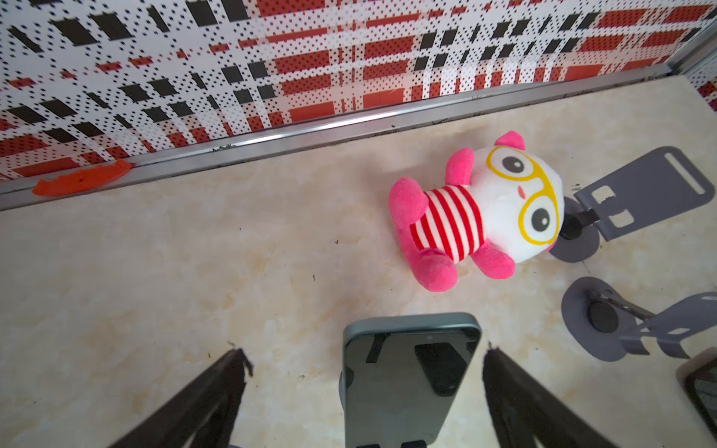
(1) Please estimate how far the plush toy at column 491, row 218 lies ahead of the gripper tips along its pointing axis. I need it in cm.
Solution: Along the gripper's pointing direction, the plush toy at column 491, row 218 lies ahead of the fingertips by 16.5 centimeters.
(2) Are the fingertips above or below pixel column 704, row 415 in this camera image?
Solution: In the camera image, the fingertips are above pixel column 704, row 415.
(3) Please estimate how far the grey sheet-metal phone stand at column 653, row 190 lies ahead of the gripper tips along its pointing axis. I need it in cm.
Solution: Along the gripper's pointing direction, the grey sheet-metal phone stand at column 653, row 190 lies ahead of the fingertips by 16.4 centimeters.
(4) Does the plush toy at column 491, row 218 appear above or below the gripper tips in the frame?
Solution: The plush toy at column 491, row 218 appears above the gripper tips in the frame.
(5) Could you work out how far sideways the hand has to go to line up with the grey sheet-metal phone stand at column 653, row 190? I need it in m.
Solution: The horizontal offset in the image from the tool tip to the grey sheet-metal phone stand at column 653, row 190 is 0.281 meters to the right.
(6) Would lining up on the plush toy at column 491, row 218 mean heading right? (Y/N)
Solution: Y
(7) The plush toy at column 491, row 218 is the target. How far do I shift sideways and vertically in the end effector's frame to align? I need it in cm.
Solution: In the gripper frame, pointing the fingers straight at the plush toy at column 491, row 218 calls for a shift of 13.1 centimeters to the right and 2.3 centimeters down.
